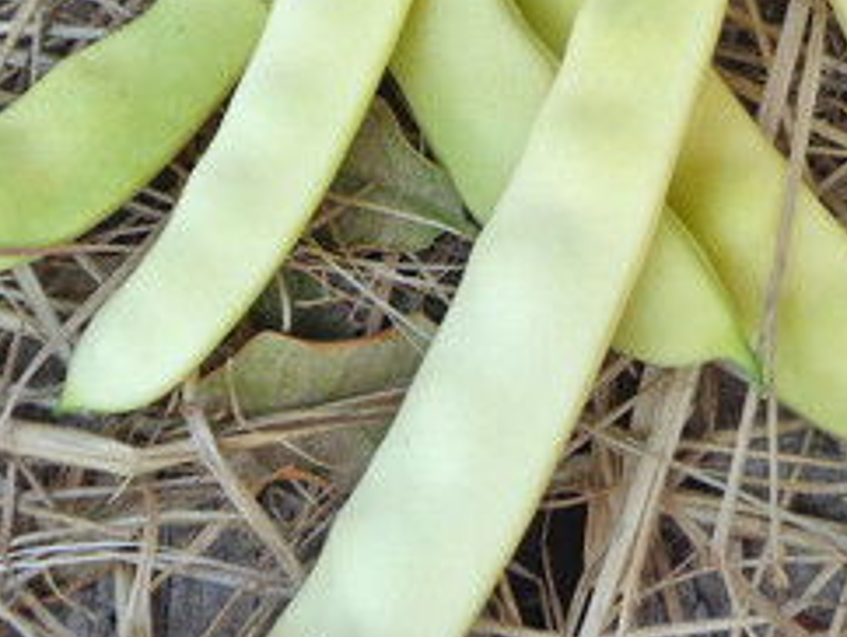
Q: What's the straight distance from the curved bean pod located at column 530, row 285 over to the surface at column 428, row 236?
[A] 3.2cm
[B] 6.2cm
[C] 12.1cm
[D] 1.6cm
A: A
Q: Roughly how far is the green leaf located at column 309, row 372 from the surface at column 446, row 582 in the actual scene?
[A] 3.8cm
[B] 5.6cm
A: A
Q: Please estimate how far the surface at column 134, row 194 lies from the surface at column 215, row 246.
[A] 2.2cm
[B] 4.3cm
A: A
Q: How far into the scene is the green leaf located at column 309, row 372, counting from the camera?
[A] 10.5cm
[B] 20.8cm
[C] 29.2cm
[D] 14.8cm
A: C
Q: depth of the curved bean pod located at column 530, row 285
[A] 27.0cm
[B] 48.7cm
A: A
Q: what is distance of the surface at column 446, row 582 to the camera
[A] 26.3cm
[B] 17.7cm
A: A
